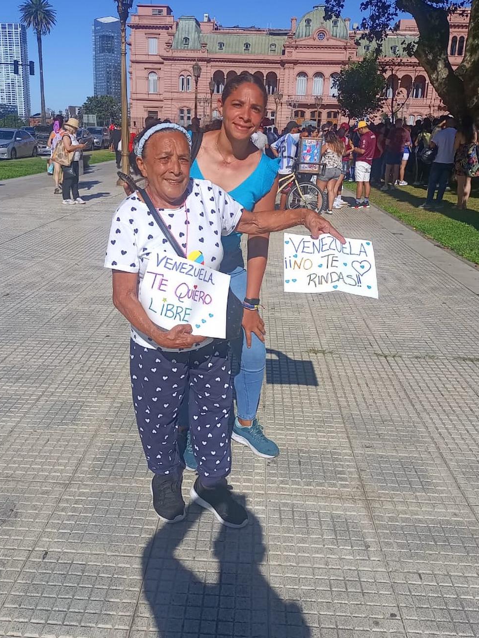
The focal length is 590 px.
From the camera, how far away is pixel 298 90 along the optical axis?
64.8 m

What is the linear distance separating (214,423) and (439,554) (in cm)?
113

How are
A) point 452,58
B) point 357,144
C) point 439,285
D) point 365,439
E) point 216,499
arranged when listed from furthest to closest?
point 452,58 > point 357,144 > point 439,285 > point 365,439 > point 216,499

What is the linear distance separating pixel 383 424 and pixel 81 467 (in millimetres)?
1838

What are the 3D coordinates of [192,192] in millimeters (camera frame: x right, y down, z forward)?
(-194, -519, 2394)

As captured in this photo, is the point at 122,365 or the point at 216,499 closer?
the point at 216,499

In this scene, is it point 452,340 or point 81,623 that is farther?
point 452,340

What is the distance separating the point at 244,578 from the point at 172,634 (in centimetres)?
39

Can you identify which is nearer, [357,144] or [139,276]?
[139,276]

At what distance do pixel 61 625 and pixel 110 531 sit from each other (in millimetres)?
526

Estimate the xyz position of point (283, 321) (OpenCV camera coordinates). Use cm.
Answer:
(42, 2, 568)

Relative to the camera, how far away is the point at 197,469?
114 inches

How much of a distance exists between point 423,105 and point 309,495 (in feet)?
217

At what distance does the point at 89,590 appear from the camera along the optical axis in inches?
91.8

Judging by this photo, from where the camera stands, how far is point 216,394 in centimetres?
259

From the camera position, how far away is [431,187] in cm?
1279

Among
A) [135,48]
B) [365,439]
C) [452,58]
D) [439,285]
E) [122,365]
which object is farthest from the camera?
[135,48]

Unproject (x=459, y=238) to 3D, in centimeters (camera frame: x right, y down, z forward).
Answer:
(360, -133, 966)

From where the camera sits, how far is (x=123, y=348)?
479 centimetres

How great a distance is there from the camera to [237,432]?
11.3 ft

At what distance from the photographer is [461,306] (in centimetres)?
623

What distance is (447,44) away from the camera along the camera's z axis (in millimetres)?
14885

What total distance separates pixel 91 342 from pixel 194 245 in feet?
9.09
